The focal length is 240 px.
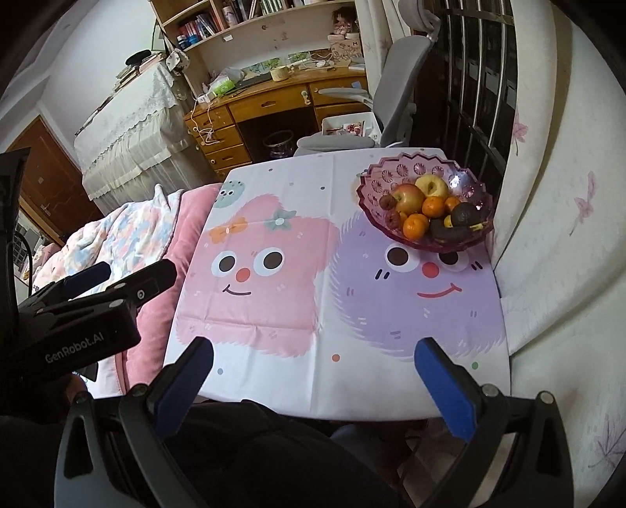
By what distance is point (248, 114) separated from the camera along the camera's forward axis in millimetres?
1169

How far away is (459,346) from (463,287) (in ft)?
0.352

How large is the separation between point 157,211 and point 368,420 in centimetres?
114.0

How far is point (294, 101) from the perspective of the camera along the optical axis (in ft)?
3.562

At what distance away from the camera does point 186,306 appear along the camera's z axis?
477 millimetres

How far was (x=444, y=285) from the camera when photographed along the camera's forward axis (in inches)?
14.82

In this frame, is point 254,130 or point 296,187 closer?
point 296,187

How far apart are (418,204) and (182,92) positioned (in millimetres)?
1716

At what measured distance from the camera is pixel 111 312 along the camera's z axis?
0.070 meters

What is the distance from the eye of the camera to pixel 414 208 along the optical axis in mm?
419

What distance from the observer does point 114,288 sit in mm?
90

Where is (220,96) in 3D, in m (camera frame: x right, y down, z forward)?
(-0.604, -1.114, 1.155)

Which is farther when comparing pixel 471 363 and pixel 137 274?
pixel 471 363

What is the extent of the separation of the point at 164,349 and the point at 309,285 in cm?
54.4

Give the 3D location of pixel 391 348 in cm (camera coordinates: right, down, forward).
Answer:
(12.2, 12.5, 34.8)

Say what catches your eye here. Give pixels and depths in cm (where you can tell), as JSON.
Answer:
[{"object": "purple glass bowl", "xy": [370, 188]}, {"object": "avocado", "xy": [464, 214], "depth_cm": 34.6}, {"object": "cartoon cloth", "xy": [274, 281], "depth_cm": 45.8}, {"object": "red apple", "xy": [407, 197], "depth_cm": 41.9}]

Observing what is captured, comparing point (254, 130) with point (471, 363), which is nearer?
point (471, 363)

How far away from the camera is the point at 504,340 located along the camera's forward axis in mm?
298
